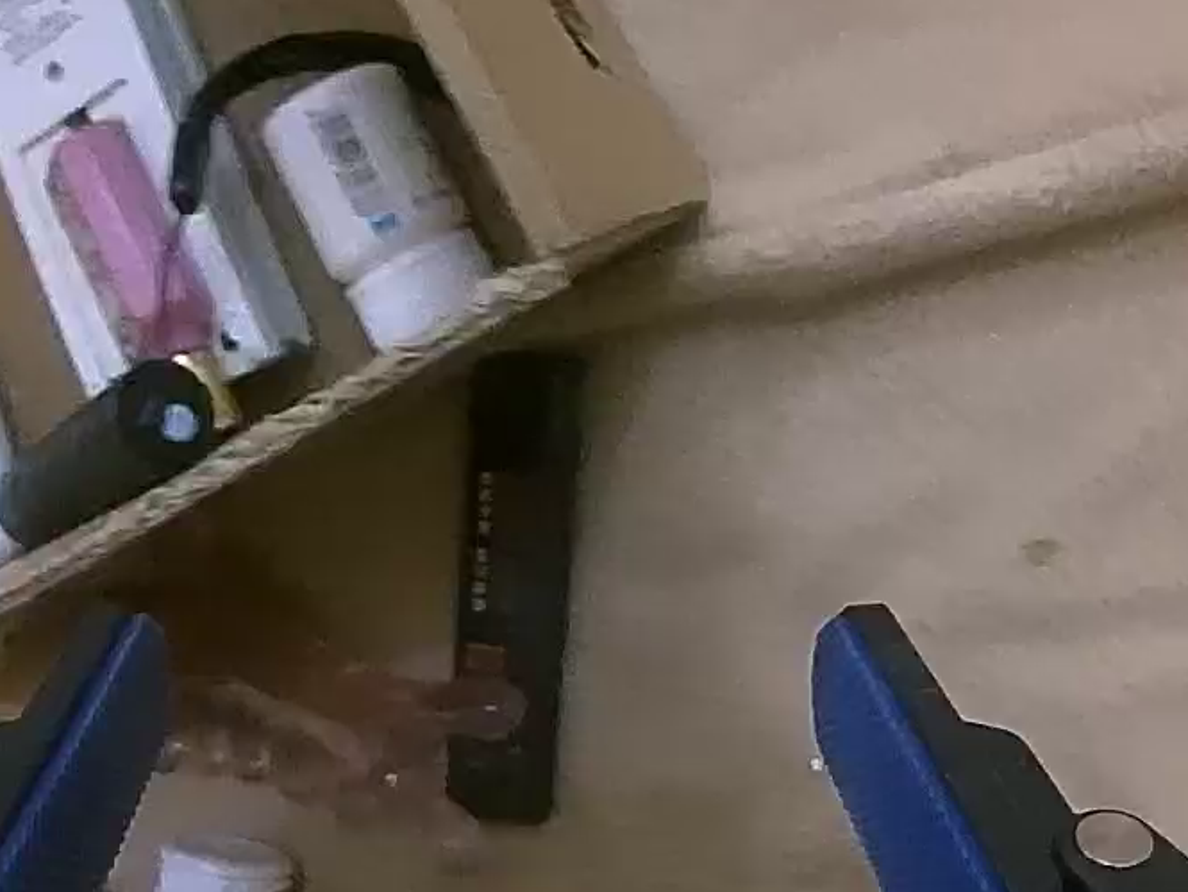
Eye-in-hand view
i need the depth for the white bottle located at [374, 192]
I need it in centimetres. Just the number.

17.7

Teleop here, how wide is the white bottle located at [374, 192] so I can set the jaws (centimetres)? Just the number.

2.5

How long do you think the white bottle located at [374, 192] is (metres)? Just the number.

0.046

